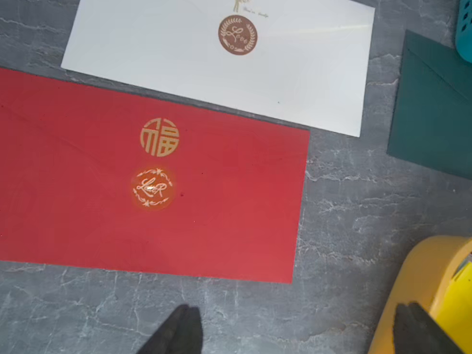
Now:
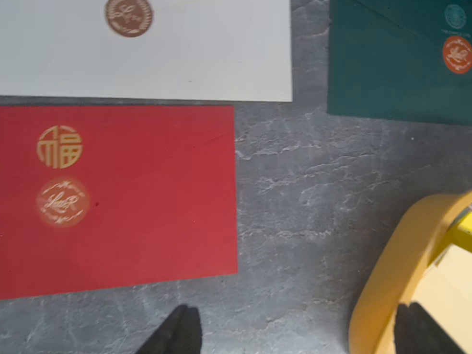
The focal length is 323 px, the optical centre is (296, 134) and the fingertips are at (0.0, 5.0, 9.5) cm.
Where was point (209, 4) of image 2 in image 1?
[303, 40]
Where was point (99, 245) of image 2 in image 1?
[176, 233]
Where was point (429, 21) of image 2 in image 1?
out of view
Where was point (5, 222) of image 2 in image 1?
[99, 196]
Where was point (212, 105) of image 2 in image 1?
[293, 126]
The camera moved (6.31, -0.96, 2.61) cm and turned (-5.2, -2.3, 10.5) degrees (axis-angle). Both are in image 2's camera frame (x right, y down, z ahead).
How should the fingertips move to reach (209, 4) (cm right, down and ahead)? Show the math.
Same point in image 1: (303, 40)
Lens distortion: small
With the camera's turn undone = (303, 40) rotated by (5.2, 2.3, -10.5) degrees = (296, 6)
Shift in x = 296 - 209 = 87 px
Pixels from centre = 296 - 296 = 0 px
Depth = (focal length × move right - pixels from centre × move ahead) / shift = (323 × 6.31 - 0 × 2.61) / 87 = (2038.13 - 0) / 87 = 2038.13 / 87 = 23.4 cm
Right of the camera ≈ -6.3 cm
Down from the camera ≈ -8.9 cm
From the fingertips = (right, down, depth) - fingertips = (-6.3, -8.9, 23.4) - (0.0, 5.0, 9.5) = (-6.3, -13.9, 13.9) cm
Would the fingertips close on that exact spot? no
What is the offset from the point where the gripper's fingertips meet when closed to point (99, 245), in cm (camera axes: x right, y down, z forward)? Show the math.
Same point in image 1: (176, 233)
Lens distortion: small
With the camera's turn undone = (176, 233) rotated by (5.2, 2.3, -10.5) degrees = (210, 219)
Shift in x = 210 - 99 = 111 px
Pixels from centre = 210 - 296 = -86 px
Depth = (focal length × move right - pixels from centre × move ahead) / shift = (323 × 6.31 - (-86) × 2.61) / 111 = (2038.13 - (-224.46)) / 111 = 2262.59 / 111 = 20.4 cm
Right of the camera ≈ -12.4 cm
Down from the camera ≈ 6.5 cm
From the fingertips = (right, down, depth) - fingertips = (-12.4, 6.5, 20.4) - (0.0, 5.0, 9.5) = (-12.4, 1.5, 10.9) cm
Would the fingertips close on that exact spot? no
